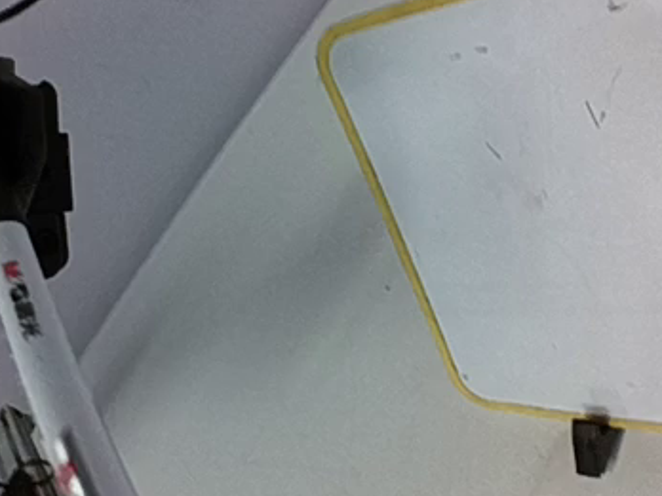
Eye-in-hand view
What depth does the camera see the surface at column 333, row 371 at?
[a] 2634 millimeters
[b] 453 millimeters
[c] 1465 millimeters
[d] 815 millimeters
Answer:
b
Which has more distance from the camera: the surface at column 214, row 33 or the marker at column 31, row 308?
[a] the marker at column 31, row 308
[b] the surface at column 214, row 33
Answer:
b
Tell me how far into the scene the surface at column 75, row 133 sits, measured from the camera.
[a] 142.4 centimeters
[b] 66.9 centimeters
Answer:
b
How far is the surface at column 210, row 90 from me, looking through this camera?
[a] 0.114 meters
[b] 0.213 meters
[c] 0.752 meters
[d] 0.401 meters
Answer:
c
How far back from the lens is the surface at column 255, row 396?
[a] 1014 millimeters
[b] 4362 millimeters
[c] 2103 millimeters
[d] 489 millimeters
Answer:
d
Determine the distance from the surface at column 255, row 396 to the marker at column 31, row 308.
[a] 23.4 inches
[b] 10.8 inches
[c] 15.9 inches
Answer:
c
